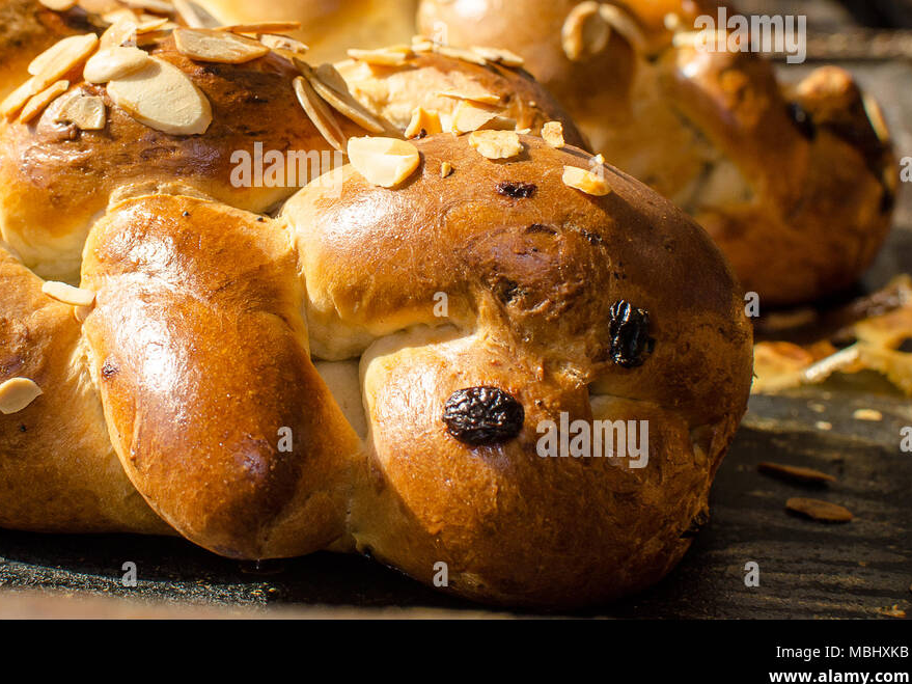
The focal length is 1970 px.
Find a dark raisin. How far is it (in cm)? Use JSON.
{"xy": [482, 415], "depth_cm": 34.0}
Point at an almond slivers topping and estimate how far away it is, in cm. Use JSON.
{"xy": [163, 99], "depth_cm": 37.1}
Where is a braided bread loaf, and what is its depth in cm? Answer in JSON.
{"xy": [556, 30], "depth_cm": 47.0}
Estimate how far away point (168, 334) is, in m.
0.346
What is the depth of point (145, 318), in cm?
34.9
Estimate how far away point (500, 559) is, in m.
0.340
